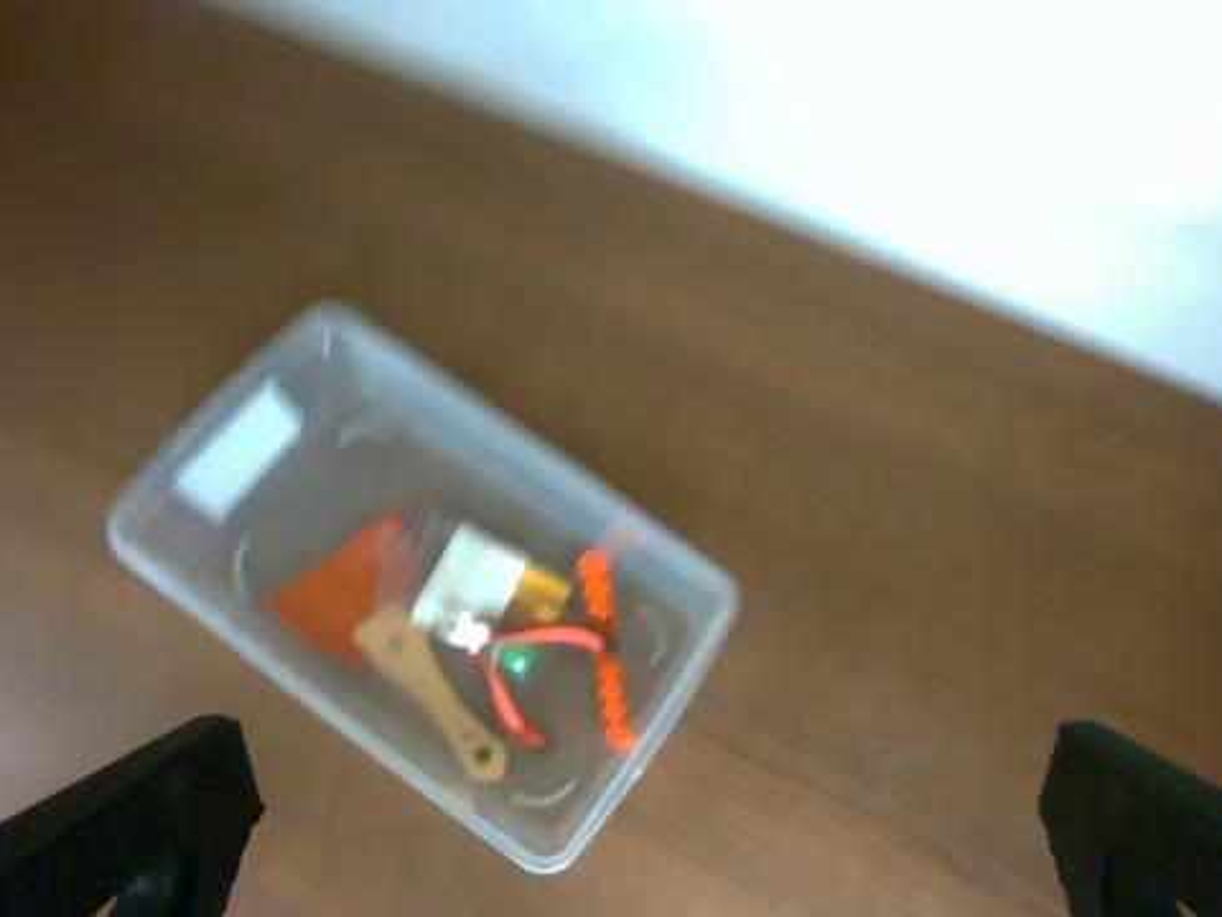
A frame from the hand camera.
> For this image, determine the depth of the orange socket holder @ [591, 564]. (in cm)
54.2cm
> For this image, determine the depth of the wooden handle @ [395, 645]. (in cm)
52.1cm
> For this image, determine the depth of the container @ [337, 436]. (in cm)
57.6cm
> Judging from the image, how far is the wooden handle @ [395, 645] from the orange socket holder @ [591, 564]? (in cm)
13.4cm
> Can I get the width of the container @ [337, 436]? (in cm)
21.9cm
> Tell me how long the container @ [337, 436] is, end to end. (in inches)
13.3in
